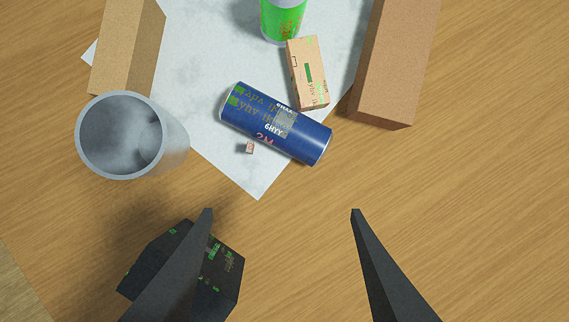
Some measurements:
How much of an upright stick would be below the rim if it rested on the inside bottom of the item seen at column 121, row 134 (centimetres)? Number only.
11.4

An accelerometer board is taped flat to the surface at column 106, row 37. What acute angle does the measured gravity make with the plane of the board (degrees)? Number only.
90

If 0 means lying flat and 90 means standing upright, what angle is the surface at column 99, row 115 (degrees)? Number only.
89

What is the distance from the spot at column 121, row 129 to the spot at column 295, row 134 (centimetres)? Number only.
19.6

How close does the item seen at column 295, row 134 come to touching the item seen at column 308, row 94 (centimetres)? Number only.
0.4

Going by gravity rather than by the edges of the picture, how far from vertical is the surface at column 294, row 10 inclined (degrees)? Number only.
0

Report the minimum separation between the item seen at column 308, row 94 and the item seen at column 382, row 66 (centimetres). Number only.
2.9

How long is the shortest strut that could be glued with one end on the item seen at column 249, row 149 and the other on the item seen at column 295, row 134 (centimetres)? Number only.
0.7

